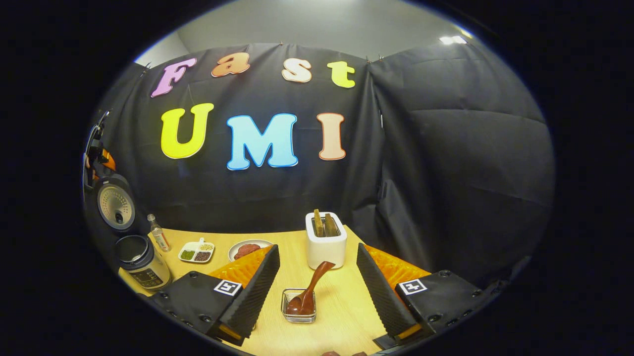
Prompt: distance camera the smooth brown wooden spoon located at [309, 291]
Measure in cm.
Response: I'd say 28.2 centimeters.

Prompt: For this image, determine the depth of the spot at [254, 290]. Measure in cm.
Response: About 6.8 centimeters.

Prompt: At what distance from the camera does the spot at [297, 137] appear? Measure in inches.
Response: Depth: 34.0 inches.

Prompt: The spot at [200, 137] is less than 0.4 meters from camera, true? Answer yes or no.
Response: No

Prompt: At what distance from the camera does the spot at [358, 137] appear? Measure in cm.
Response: Estimated at 98.2 centimeters.

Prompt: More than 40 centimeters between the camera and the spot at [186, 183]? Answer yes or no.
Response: Yes

